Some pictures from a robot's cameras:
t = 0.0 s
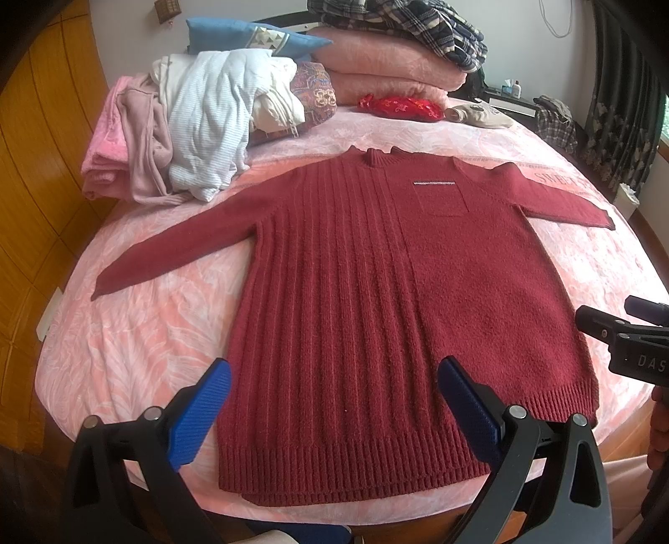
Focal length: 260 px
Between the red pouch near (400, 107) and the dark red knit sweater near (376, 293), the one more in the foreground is the dark red knit sweater.
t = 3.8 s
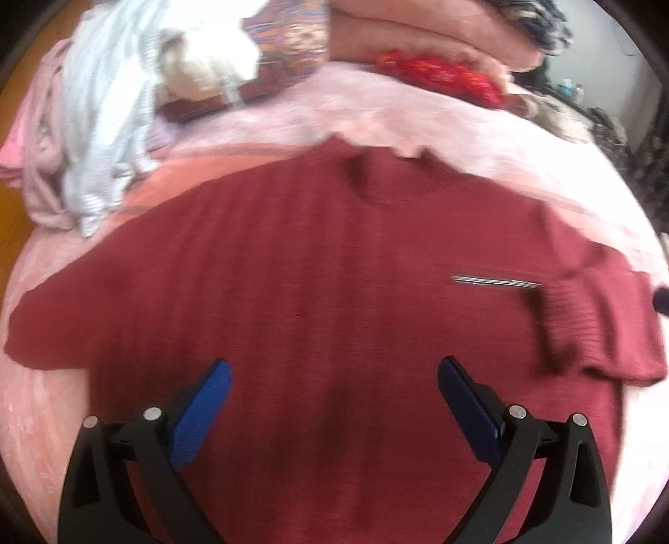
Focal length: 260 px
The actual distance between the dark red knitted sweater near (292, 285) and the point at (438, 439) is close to 13.4 centimetres.
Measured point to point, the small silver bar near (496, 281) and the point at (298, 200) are 17.0 centimetres apart.
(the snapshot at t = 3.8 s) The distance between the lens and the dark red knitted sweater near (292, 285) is 16.8 centimetres.
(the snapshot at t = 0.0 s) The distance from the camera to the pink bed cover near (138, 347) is 29.9 centimetres.
